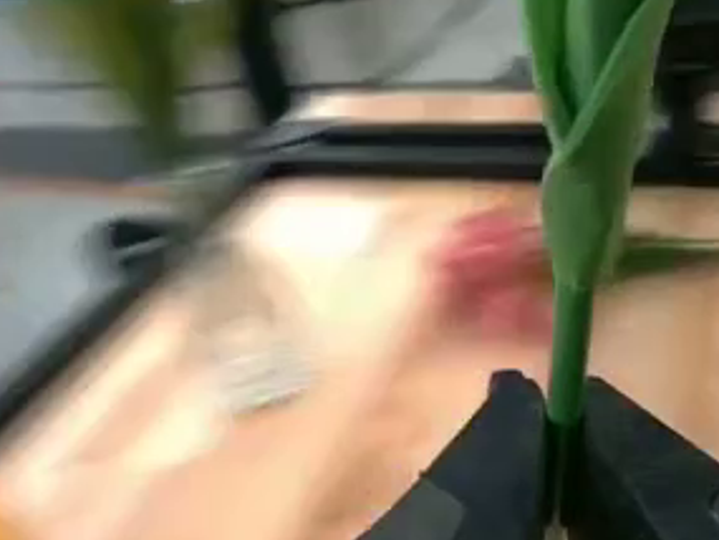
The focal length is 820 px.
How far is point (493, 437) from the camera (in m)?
0.084
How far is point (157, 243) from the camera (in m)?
0.627
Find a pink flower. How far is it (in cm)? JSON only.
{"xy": [490, 268], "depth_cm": 49.6}
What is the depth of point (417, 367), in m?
0.492
